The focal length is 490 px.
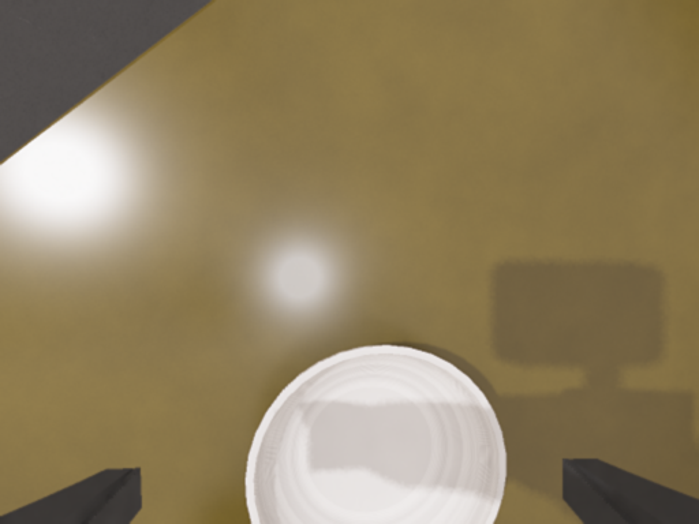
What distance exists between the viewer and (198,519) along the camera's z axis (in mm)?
225

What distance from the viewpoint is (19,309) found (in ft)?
0.689

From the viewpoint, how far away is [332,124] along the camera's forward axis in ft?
0.732

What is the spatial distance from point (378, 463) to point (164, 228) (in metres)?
0.145

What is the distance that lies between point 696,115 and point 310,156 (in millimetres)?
195

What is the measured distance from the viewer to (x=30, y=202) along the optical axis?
0.683 feet

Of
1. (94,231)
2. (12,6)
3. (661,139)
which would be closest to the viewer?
(94,231)

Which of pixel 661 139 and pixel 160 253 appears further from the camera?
pixel 661 139

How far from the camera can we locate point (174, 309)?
0.717 ft

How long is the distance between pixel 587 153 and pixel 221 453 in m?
0.225

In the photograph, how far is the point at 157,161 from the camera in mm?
214

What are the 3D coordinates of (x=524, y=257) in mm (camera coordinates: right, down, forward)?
(85, -2, 240)

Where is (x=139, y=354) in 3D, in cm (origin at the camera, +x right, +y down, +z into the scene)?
(-9.2, 4.1, 21.8)

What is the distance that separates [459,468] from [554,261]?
0.358 feet

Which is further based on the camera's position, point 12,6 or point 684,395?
point 12,6

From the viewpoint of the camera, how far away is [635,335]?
0.820ft

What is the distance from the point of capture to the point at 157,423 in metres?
0.220
